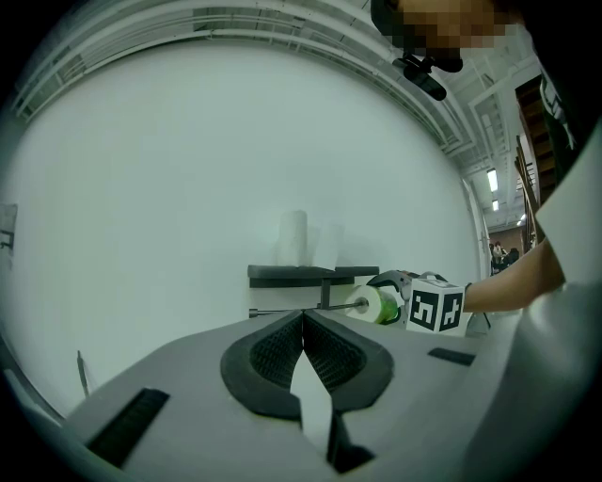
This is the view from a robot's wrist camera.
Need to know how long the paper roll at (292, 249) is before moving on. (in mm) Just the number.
95
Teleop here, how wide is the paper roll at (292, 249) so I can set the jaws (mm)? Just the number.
49
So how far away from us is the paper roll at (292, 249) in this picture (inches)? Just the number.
9.4
